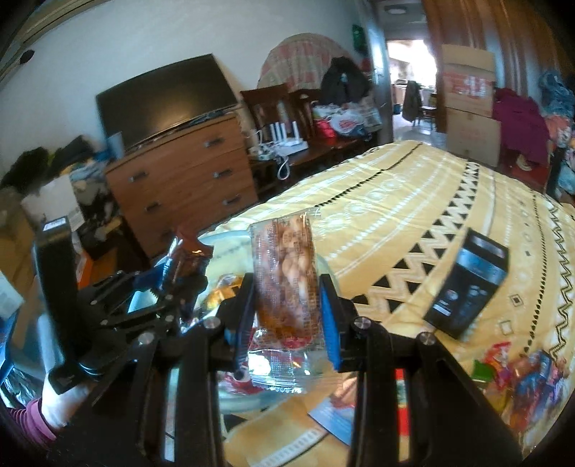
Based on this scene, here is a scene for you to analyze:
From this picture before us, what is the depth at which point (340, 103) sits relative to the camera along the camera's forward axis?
168.1 cm

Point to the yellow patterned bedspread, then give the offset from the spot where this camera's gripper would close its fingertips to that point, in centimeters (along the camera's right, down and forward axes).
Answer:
(395, 201), offset (35.8, -12.3, 51.3)

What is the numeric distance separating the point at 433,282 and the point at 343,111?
5.599 feet

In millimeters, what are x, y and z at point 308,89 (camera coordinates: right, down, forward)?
(226, -1244, 1691)

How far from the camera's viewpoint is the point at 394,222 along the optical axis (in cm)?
57.1

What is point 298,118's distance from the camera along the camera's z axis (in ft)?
5.41

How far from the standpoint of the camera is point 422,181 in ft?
2.36

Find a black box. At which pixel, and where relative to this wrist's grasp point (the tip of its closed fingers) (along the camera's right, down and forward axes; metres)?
[467, 287], offset (0.289, 0.057, 0.119)

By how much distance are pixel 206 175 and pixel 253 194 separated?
1.119 ft

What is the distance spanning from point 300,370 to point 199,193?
118.3 centimetres

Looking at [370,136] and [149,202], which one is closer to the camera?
[149,202]

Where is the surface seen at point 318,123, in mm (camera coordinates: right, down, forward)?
(298, -903, 1741)

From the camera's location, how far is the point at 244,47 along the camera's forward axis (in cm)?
124.3

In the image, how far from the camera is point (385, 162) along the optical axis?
87.4 cm

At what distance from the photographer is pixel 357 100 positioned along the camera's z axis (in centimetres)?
167.4

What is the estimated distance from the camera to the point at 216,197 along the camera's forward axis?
4.016ft

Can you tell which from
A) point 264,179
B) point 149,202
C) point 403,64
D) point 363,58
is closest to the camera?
point 149,202

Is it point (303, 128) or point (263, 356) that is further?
point (303, 128)

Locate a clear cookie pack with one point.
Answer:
[285,273]

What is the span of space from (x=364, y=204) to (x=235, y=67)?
141.8 cm
